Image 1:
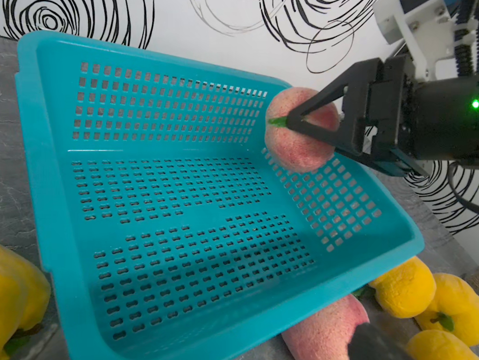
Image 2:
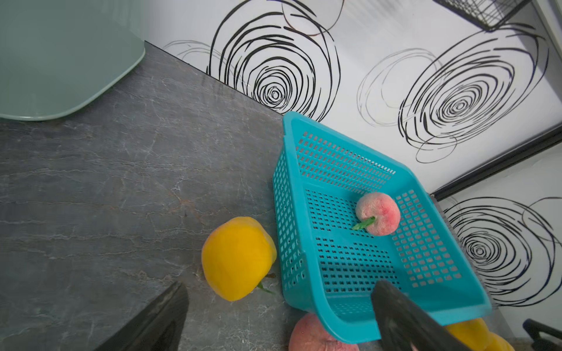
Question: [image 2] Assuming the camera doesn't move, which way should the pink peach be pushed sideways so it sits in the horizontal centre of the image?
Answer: Left

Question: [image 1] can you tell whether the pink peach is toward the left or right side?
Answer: Right

